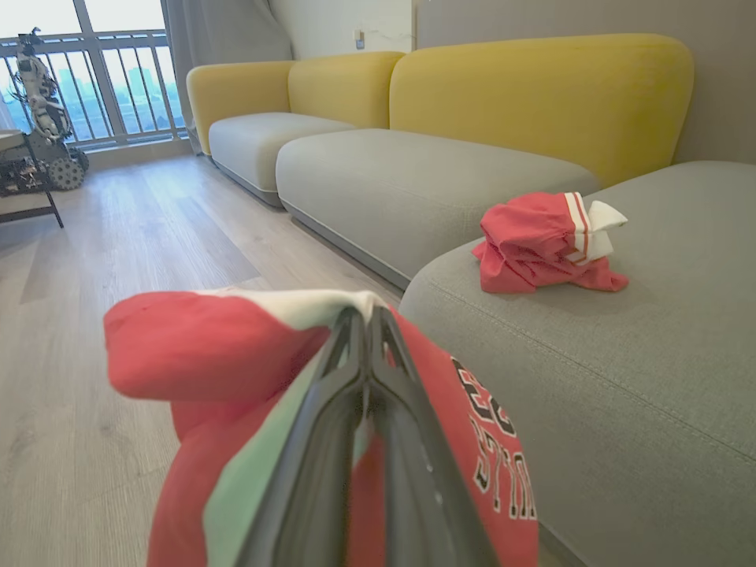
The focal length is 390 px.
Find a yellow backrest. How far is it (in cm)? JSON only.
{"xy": [576, 99], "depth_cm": 110.8}
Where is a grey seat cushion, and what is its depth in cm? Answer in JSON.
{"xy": [684, 387], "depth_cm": 34.8}
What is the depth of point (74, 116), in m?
2.990
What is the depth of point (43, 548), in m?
0.572
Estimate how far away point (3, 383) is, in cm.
90.7
